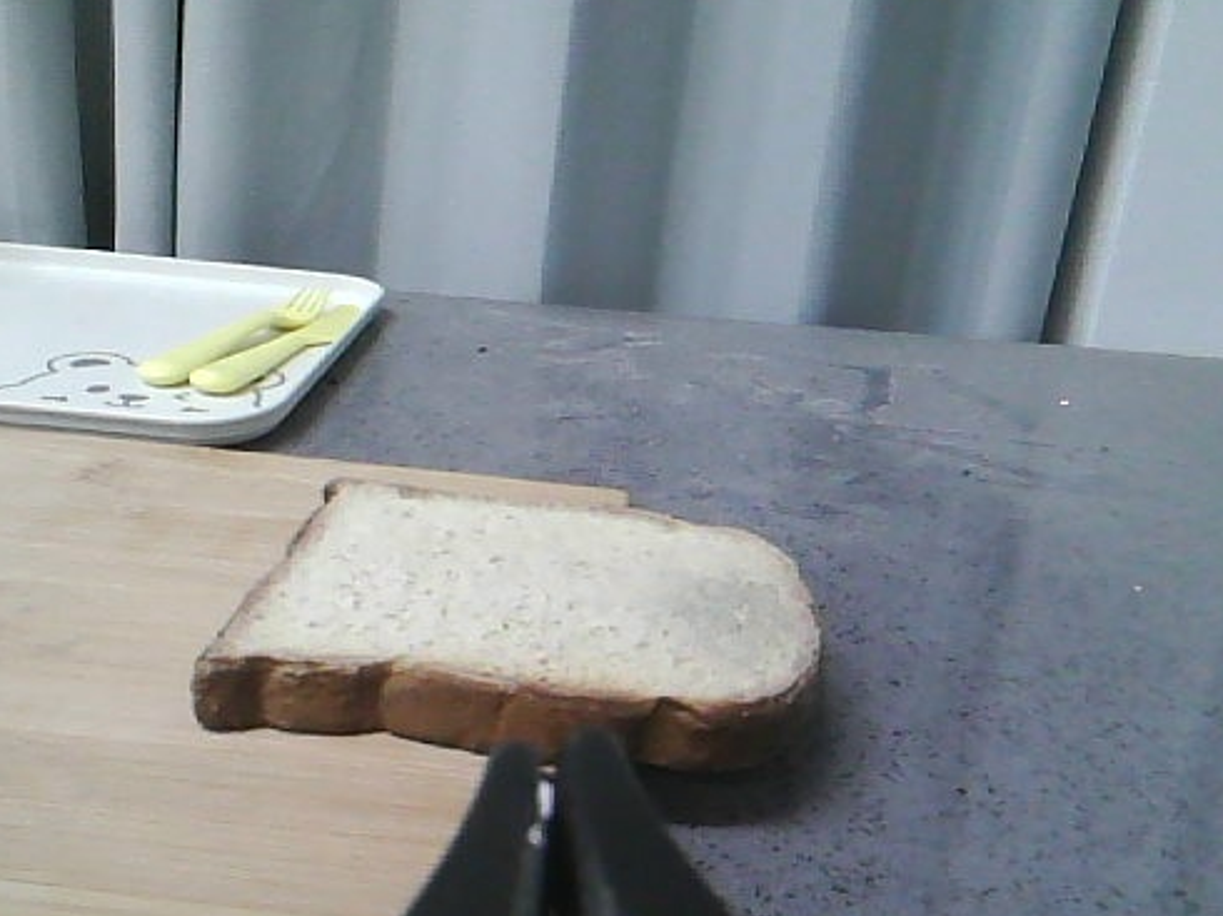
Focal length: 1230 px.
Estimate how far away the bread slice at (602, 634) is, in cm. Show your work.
Actual span ≈ 13.5 cm
Opposite edges: (243, 601), (817, 655)
Span in the image = √((817 − 243)² + (655 − 601)²) = 577 px
Distance = focal length × actual span / span in the image = 1230 × 13.5 / 577 = 28.8 cm
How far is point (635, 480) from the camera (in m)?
0.477
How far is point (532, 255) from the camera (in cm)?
75.1
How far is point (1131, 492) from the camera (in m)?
0.500
